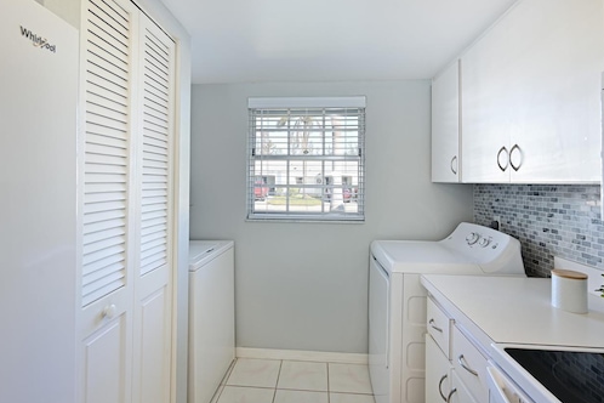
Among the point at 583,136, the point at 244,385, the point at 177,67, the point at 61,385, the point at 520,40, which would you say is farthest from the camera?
the point at 244,385

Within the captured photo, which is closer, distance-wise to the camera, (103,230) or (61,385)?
(61,385)

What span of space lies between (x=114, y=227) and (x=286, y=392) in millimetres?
1733

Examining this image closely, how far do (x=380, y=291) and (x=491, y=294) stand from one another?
831 millimetres

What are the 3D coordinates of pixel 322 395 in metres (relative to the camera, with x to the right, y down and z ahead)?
(0.13, 1.29, 2.33)

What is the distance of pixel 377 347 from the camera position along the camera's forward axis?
2231 mm

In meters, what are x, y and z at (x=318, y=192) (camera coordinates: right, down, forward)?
(0.13, -0.08, 2.72)

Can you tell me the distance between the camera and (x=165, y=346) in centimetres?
169

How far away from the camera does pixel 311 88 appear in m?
2.63

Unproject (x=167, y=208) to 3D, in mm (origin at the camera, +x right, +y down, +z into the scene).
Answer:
(-680, 28, 1675)

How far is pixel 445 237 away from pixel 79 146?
2461mm

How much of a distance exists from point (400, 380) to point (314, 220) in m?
1.23

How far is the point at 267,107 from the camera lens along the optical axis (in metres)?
2.66

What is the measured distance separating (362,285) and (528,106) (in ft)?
5.73

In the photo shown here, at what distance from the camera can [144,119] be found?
142 centimetres

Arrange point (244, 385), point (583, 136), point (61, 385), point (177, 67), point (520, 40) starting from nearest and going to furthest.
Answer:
1. point (61, 385)
2. point (583, 136)
3. point (520, 40)
4. point (177, 67)
5. point (244, 385)

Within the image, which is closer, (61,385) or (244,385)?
(61,385)

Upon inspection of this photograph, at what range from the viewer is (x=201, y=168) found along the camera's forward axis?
274cm

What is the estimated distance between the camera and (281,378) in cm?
251

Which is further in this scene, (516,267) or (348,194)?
(348,194)

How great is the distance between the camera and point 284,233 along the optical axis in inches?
106

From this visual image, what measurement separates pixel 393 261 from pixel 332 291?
37.3 inches

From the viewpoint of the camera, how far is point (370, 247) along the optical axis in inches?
103
